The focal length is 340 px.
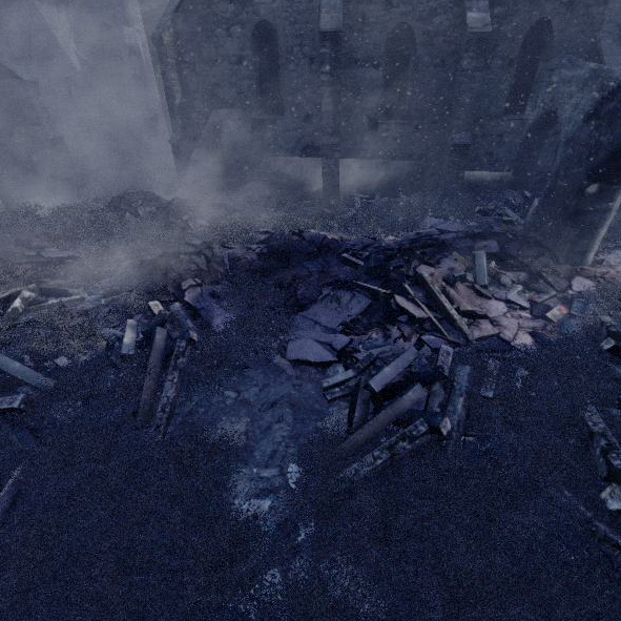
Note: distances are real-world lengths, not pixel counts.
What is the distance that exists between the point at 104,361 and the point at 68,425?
1.18 meters

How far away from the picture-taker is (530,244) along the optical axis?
7979 millimetres

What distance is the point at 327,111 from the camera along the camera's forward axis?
428 inches

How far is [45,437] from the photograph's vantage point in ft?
13.7

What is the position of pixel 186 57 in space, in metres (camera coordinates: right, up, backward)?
(-3.88, 7.95, -10.83)

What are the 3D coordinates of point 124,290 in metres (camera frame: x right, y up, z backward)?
(-3.97, 0.42, -7.33)

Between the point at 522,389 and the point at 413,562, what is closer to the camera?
the point at 413,562

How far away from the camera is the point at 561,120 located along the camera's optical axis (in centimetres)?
960

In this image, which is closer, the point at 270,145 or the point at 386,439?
the point at 386,439

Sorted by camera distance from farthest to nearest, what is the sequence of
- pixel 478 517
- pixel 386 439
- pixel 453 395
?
1. pixel 453 395
2. pixel 386 439
3. pixel 478 517

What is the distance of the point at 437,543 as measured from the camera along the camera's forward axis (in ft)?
9.87

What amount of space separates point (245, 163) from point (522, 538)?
13.4 m

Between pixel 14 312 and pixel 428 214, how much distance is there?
35.9 feet

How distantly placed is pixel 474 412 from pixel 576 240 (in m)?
5.74

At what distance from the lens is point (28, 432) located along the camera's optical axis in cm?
436

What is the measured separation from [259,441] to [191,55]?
12.2 metres

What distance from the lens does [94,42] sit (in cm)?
1814

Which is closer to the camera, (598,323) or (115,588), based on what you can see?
(115,588)

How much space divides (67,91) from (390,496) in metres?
22.6

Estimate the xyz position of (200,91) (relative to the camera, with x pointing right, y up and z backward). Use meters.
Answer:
(-3.68, 7.32, -11.52)

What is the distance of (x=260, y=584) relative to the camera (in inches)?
118

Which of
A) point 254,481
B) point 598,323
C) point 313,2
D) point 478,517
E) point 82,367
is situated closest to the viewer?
point 478,517

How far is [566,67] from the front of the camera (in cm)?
1000
